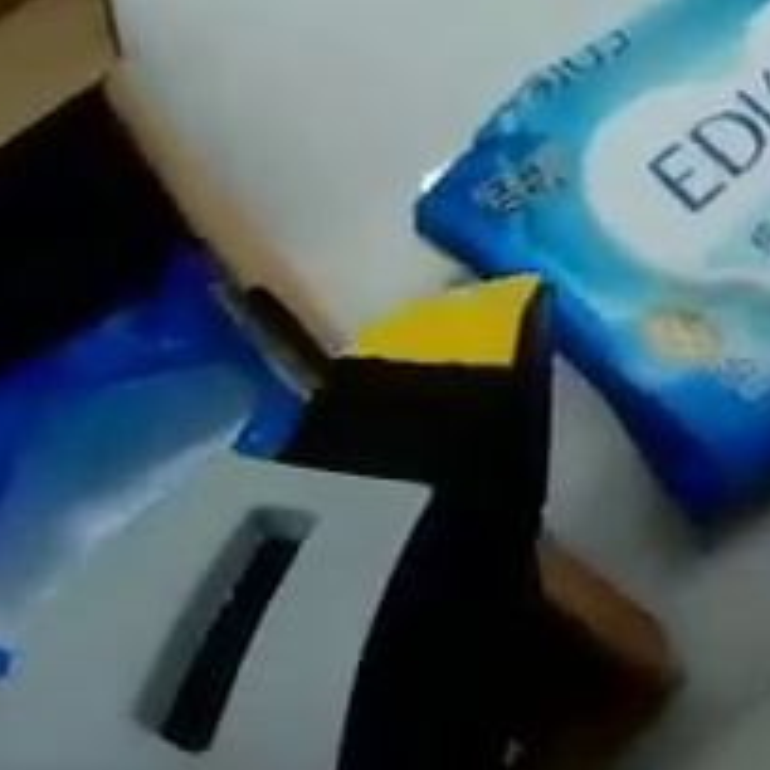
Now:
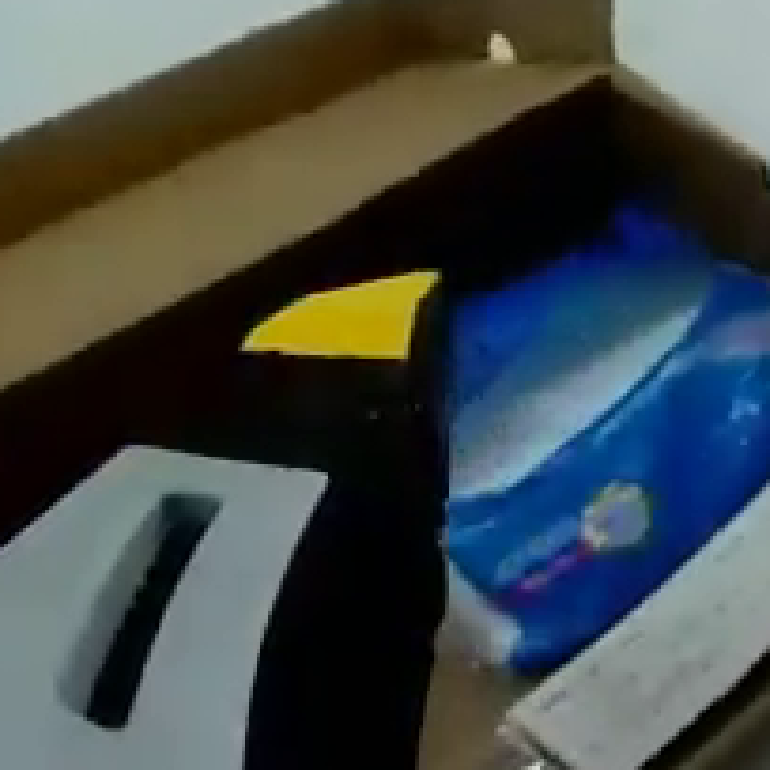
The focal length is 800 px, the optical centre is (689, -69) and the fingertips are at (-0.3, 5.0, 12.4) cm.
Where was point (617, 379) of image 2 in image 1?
[133, 522]
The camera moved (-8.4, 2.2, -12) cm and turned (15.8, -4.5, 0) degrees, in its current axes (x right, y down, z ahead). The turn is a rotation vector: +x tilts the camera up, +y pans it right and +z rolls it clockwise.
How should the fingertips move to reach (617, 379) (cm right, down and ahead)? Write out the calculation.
Match in image 1: (133, 522)
Lens distortion: too large to triangulate
Depth ≈ 18.6 cm
Right of the camera ≈ -1.9 cm
Down from the camera ≈ 11.8 cm
Offset = (right, down, depth) - fingertips = (-1.9, 11.8, 18.6) - (-0.3, 5.0, 12.4) = (-1.6, 6.8, 6.2) cm
Between the fingers? no
